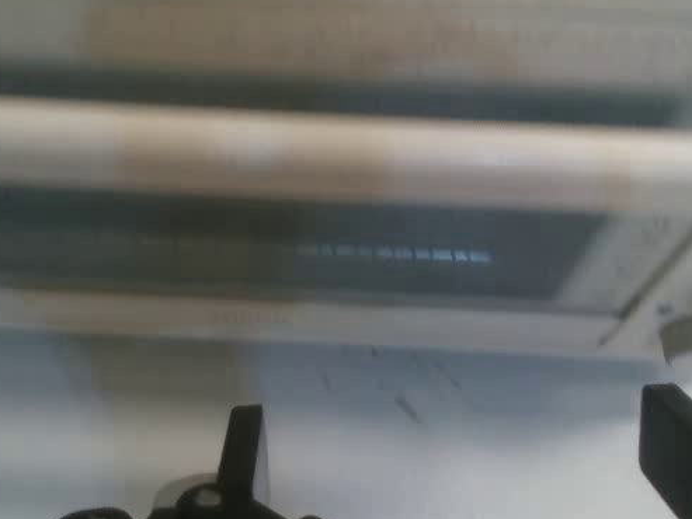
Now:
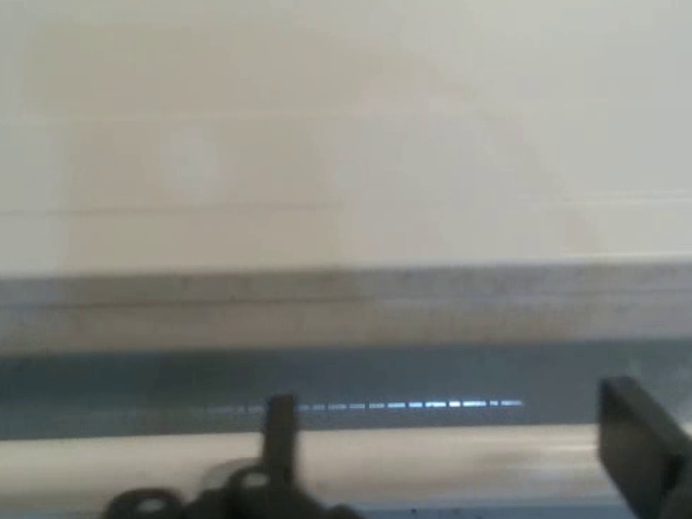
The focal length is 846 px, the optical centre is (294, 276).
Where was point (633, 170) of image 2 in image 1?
out of view
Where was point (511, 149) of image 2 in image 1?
out of view
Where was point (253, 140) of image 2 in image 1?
out of view
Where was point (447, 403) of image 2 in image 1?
[416, 251]
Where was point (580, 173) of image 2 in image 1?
out of view
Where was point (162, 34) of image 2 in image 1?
out of view
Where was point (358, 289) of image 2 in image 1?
out of view
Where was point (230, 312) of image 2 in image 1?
[164, 18]
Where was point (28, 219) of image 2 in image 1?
out of view
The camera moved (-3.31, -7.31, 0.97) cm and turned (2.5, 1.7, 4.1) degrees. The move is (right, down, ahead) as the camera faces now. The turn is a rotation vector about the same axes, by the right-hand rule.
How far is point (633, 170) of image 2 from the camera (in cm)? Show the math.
Same point in image 1: out of view, so can't triangulate
Depth ≈ 24.9 cm
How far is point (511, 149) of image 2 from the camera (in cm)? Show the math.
Same point in image 1: out of view, so can't triangulate
Depth ≈ 25.2 cm
